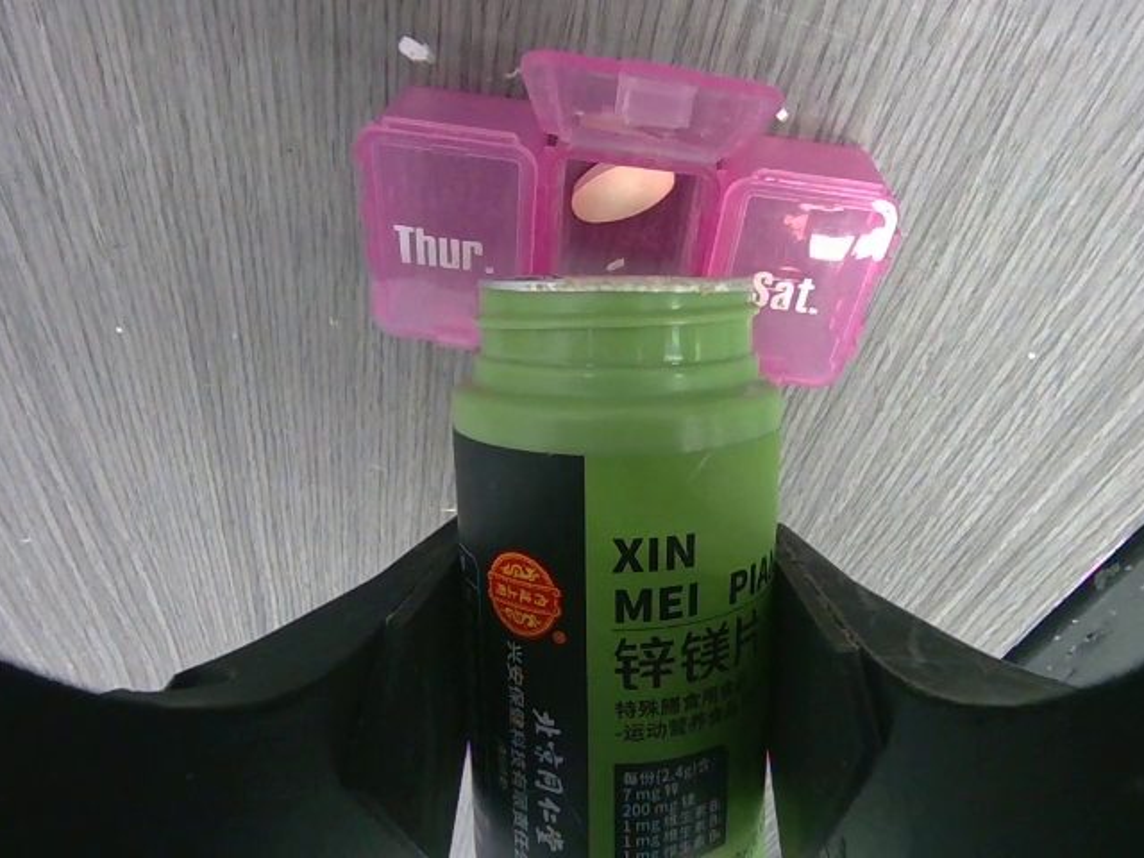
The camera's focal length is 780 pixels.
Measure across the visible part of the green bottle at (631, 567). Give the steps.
Real size ≈ 4.3 cm
Endpoints: (463, 567), (773, 567)
Apparent size = 773 - 463 = 310 px
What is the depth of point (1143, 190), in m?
0.14
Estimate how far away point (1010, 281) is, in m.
0.15
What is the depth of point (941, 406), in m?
0.17
